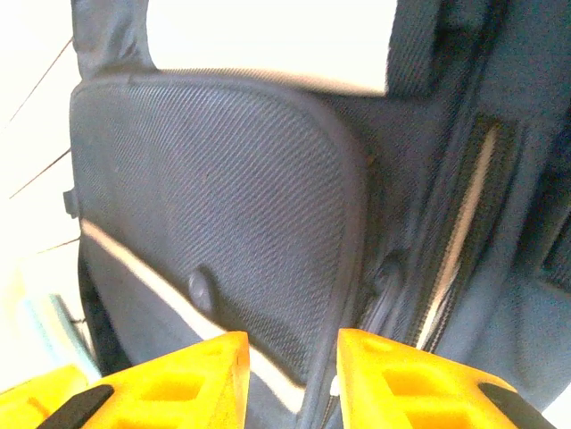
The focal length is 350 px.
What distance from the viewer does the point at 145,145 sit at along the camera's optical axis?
0.17m

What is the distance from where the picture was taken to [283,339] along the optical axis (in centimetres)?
12.8

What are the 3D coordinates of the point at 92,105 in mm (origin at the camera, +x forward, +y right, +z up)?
(206, -114, 66)

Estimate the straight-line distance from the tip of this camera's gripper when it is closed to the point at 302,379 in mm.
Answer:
38

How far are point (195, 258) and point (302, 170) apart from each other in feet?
0.23

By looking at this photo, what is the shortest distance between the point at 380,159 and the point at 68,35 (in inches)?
15.98

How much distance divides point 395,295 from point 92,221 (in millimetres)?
215

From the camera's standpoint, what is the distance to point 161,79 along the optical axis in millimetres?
152

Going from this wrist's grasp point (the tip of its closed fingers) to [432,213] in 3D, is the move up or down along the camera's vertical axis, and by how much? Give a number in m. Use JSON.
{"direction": "up", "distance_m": 0.036}

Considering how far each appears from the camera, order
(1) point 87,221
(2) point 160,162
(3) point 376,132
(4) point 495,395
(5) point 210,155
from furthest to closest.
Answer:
(1) point 87,221
(2) point 160,162
(5) point 210,155
(3) point 376,132
(4) point 495,395

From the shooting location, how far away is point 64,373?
0.20 meters

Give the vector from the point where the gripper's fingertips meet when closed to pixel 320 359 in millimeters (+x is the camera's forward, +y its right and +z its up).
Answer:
(25, 10, -13)

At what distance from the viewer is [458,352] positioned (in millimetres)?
113

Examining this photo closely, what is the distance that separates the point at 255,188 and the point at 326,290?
4.4 cm

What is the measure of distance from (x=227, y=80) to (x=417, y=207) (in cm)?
8.1

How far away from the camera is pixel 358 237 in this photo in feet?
0.35

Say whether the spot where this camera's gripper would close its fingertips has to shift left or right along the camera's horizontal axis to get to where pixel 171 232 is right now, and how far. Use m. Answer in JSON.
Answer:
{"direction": "left", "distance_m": 0.056}

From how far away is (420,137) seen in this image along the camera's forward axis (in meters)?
0.10

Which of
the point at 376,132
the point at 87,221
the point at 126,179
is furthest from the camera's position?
the point at 87,221

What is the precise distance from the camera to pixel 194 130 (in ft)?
0.47

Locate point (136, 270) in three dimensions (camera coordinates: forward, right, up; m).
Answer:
(0.201, -0.085, -0.030)

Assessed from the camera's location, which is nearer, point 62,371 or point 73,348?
point 62,371

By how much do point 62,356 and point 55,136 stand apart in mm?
272

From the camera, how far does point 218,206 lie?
0.14 m

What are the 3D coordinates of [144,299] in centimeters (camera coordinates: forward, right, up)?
(20.0, -8.0, -4.6)

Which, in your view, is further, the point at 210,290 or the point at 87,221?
the point at 87,221

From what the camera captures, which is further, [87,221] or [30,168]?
[30,168]
